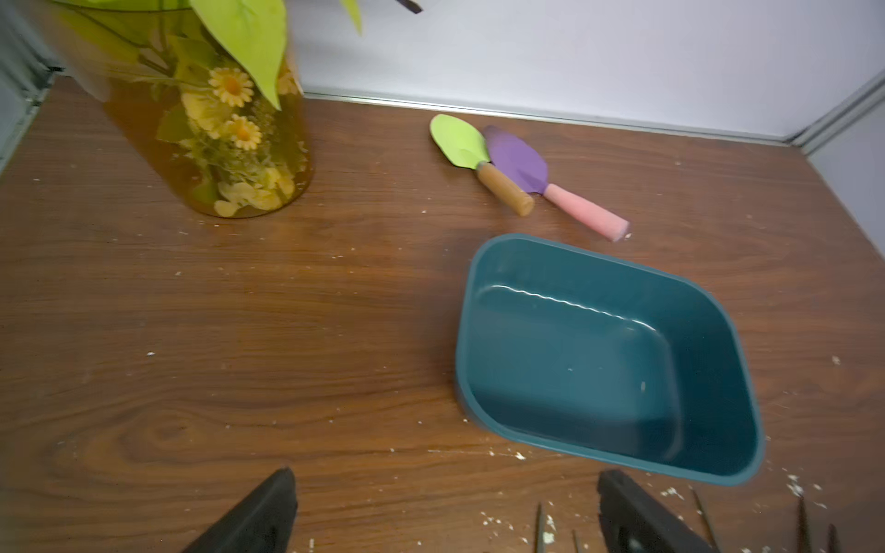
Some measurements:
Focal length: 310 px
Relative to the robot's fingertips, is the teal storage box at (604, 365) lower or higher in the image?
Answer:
The teal storage box at (604, 365) is higher in the image.
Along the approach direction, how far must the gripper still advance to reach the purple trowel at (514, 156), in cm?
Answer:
Something like 38.4 cm.
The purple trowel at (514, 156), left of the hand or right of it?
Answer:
The answer is right.
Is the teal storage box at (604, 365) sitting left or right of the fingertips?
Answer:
Looks like right.
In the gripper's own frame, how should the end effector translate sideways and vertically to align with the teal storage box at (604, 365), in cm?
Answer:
Go 15.9 cm right and 10.4 cm down.
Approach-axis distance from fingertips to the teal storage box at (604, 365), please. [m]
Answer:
Still 0.184 m.
